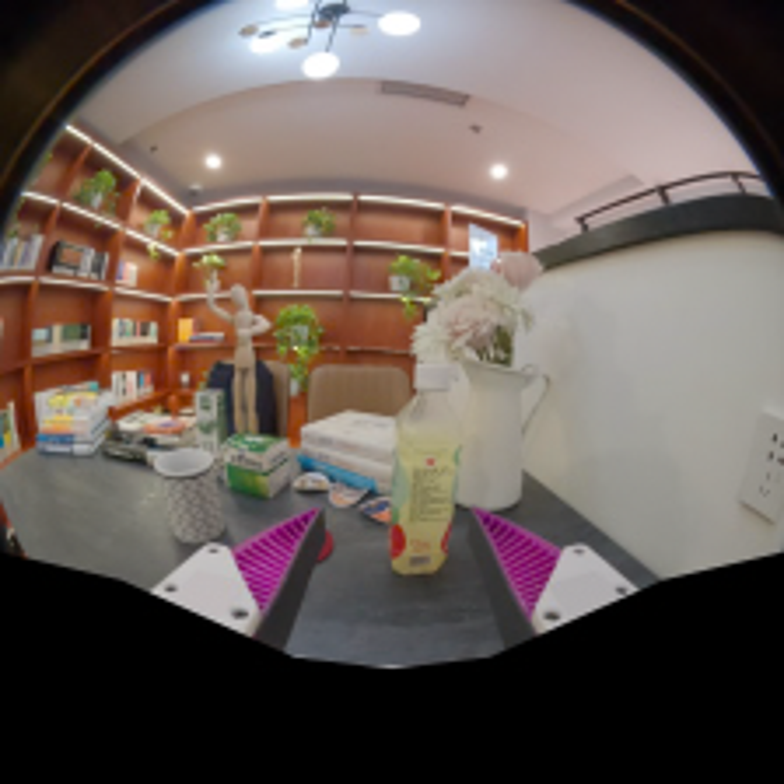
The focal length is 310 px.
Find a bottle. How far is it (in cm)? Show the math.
Location: (428, 428)
Edge pixels: (397, 467), (457, 471)
Span in pixels = √((457 - 397)² + (471 - 467)²) = 60 px
Actual span ≈ 5.1 cm
Distance from the camera = focal length × actual span / span in pixels = 310 × 5.1 / 60 = 26.4 cm
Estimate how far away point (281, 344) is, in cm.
229.3
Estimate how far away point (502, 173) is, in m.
1.860
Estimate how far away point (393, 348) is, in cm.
258.0
